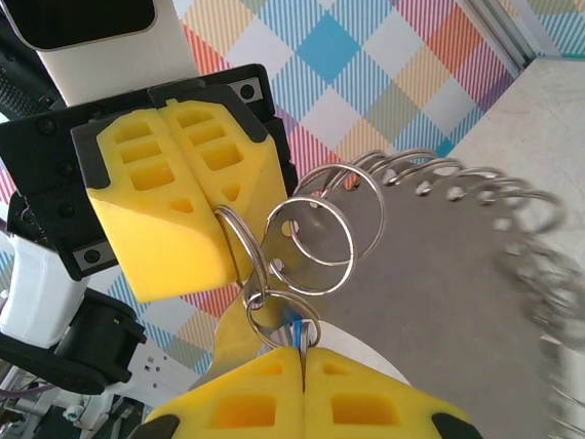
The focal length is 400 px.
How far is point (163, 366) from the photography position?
1.618 feet

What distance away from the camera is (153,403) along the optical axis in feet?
1.604

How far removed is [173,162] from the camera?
0.344 feet

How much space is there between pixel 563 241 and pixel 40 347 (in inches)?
23.91

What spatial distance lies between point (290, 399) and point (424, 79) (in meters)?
0.804

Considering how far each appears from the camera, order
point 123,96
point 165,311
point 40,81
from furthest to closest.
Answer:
point 165,311, point 40,81, point 123,96

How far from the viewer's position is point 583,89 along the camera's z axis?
23.74 inches

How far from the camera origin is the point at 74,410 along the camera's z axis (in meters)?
1.317

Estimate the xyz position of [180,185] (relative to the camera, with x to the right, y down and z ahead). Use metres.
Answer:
(-0.027, -0.008, 0.098)

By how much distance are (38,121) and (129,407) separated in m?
1.450

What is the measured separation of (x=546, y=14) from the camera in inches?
25.35

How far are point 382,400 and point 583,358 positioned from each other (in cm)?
45.4

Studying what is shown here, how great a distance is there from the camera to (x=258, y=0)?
25.95 inches

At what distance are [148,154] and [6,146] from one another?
5.5cm

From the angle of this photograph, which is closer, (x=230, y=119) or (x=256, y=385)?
(x=256, y=385)

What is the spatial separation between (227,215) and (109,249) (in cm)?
9.4

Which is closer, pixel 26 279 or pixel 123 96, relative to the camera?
pixel 123 96

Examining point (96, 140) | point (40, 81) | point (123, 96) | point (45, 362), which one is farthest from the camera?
point (45, 362)

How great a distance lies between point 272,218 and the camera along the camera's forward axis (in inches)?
4.12

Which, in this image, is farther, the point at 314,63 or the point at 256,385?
the point at 314,63

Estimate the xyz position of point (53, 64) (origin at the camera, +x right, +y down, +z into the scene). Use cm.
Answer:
(-7.7, -5.0, 13.0)

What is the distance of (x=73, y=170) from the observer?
142 mm

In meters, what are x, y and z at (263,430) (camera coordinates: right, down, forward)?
(-0.004, 0.032, 0.060)
